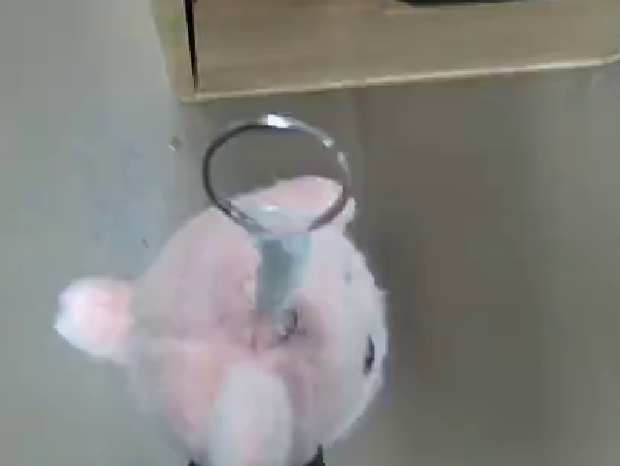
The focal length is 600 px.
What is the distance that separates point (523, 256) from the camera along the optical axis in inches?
18.62

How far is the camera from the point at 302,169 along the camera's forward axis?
447mm

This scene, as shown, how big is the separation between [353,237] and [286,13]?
0.20 metres

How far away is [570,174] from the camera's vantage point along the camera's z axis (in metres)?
0.48

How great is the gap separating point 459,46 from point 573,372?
0.901 feet

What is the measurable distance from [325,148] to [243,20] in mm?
164

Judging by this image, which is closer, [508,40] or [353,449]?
[508,40]

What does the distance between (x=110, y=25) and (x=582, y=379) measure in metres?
0.45

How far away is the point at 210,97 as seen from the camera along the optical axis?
43.6cm

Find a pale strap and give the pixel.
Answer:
[279,269]

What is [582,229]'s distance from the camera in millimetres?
481

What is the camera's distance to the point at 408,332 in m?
0.46

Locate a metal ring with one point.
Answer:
(279,122)

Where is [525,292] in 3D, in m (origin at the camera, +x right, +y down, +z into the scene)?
(0.171, 0.048, 0.472)

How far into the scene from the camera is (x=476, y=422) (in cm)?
46.4

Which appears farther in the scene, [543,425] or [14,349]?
[543,425]

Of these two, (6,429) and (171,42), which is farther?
(6,429)

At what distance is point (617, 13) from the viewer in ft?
1.17

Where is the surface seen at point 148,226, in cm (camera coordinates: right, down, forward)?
(-11.7, -0.4, 42.9)
